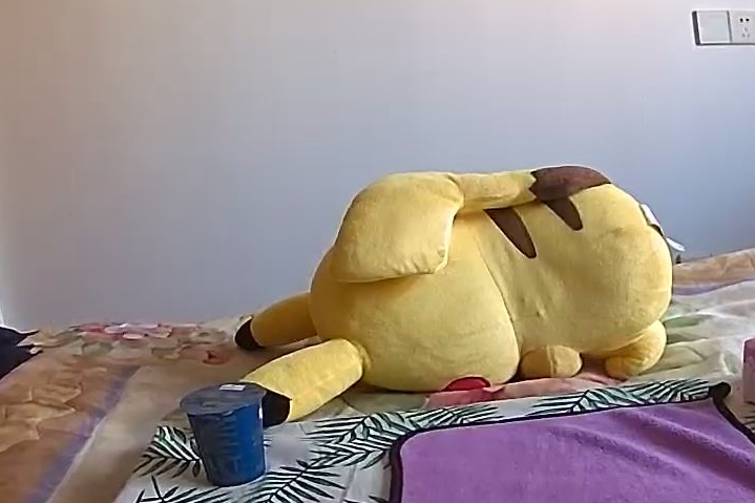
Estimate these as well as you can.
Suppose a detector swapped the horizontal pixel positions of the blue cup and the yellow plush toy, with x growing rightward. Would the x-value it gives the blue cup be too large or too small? too large
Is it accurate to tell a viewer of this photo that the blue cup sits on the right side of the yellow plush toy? no
